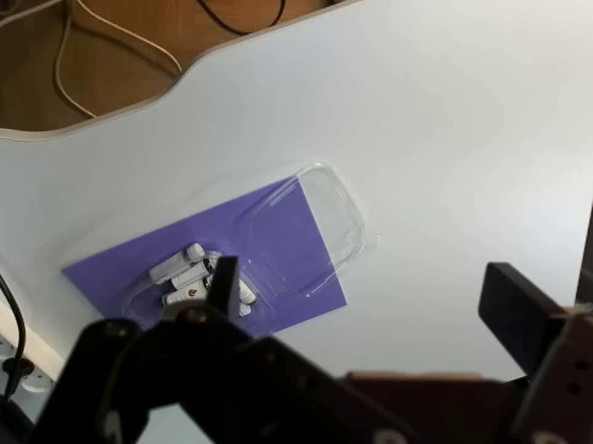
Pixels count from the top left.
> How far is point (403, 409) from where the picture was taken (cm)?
8.7 centimetres
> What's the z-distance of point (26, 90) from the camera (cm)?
112.6 centimetres
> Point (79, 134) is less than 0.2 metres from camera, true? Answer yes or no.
no
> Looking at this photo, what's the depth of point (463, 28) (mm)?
514 millimetres
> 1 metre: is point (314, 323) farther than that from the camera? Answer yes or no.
no
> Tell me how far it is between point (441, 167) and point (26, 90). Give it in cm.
104.9 centimetres
